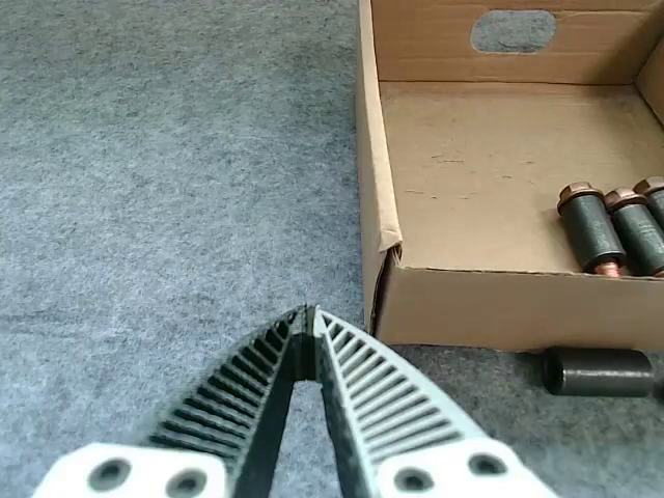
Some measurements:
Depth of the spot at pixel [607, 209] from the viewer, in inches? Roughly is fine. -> 9in.
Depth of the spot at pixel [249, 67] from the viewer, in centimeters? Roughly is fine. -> 31cm.
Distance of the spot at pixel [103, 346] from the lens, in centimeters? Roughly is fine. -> 19cm.
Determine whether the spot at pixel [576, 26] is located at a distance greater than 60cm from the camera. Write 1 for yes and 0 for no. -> 0
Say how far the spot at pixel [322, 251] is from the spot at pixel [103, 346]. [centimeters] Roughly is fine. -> 10cm.
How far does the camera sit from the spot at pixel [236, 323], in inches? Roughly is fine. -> 8in.
